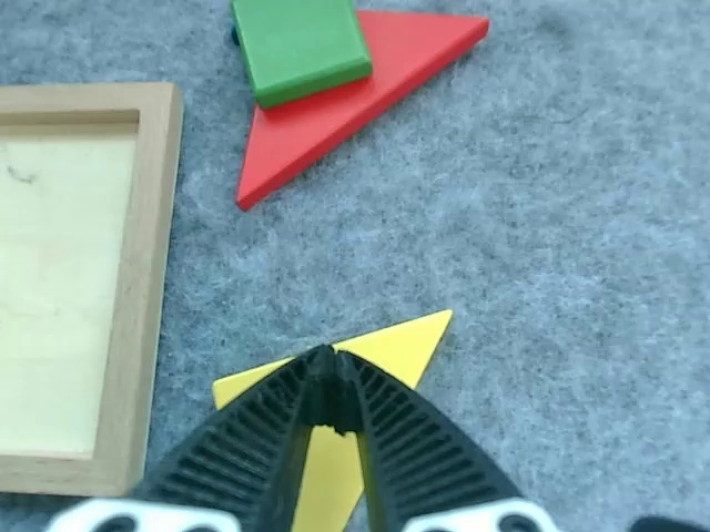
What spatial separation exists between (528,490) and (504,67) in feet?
0.406

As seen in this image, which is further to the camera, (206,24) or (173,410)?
(206,24)

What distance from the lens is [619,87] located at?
153 mm

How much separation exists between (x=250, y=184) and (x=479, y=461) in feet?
0.320

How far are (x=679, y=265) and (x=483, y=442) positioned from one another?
0.073 m

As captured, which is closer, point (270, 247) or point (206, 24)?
point (270, 247)

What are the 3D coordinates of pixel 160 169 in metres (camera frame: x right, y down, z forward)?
(-0.062, -0.029, 0.150)

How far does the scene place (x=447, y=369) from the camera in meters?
0.138

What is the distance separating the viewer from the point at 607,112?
0.151 meters

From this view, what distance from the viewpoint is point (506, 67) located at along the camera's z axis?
0.517 ft

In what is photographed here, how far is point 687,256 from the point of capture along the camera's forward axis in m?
0.140

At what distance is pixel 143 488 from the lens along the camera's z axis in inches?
3.09

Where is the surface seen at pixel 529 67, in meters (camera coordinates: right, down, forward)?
(0.051, -0.062, 0.157)

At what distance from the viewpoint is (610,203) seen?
144 mm

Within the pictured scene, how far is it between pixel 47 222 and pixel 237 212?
60 mm

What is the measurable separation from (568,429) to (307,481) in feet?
0.227

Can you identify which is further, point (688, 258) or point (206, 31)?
point (206, 31)

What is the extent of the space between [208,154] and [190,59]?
36 millimetres

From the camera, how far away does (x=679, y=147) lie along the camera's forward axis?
147 millimetres

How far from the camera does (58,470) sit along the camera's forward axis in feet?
0.434

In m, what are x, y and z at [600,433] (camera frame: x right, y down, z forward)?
(0.061, 0.044, 0.131)
